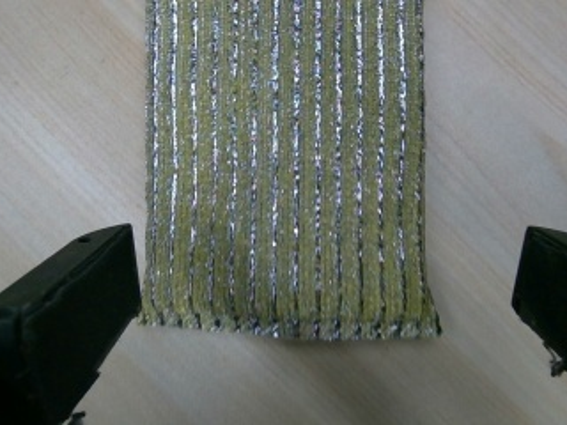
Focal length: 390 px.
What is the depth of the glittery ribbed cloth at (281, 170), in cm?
13.0
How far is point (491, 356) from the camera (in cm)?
12.6
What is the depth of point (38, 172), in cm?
13.4
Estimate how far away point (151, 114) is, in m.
0.132
